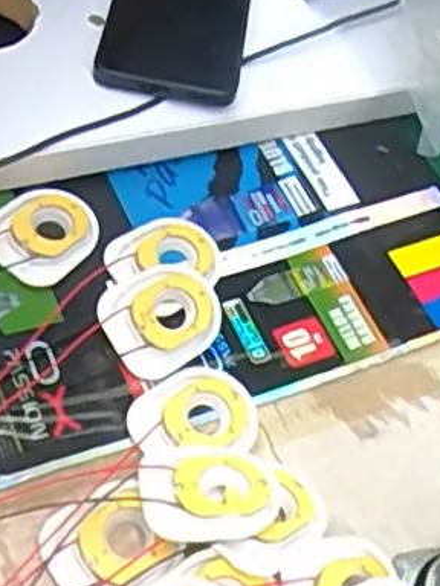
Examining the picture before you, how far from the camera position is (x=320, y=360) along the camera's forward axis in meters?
0.44

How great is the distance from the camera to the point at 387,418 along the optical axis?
42.5cm

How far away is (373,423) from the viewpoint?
423 mm

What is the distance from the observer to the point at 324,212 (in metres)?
0.48

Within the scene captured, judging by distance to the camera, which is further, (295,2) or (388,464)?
(295,2)

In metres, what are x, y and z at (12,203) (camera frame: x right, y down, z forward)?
(-0.106, -0.046, 0.433)

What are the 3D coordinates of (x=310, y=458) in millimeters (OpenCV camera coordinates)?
(41, 76, 405)

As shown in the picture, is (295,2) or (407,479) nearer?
(407,479)

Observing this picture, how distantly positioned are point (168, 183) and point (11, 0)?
15.2cm

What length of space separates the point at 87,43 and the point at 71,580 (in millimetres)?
290

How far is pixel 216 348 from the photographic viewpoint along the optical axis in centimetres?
42.3

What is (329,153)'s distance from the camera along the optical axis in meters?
0.51

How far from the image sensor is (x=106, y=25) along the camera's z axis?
1.569ft

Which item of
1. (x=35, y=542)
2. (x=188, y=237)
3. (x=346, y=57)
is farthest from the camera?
(x=346, y=57)

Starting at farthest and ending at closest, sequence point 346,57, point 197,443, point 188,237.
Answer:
point 346,57
point 188,237
point 197,443

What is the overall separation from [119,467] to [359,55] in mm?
296

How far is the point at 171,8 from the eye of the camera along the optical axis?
1.770 feet

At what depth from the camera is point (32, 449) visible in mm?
373

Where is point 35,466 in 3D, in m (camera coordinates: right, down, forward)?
(-0.080, 0.075, 0.369)

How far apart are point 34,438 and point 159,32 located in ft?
0.89

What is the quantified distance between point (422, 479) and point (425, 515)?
1.7cm

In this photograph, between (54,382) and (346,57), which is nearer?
(54,382)

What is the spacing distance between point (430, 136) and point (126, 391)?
0.666ft
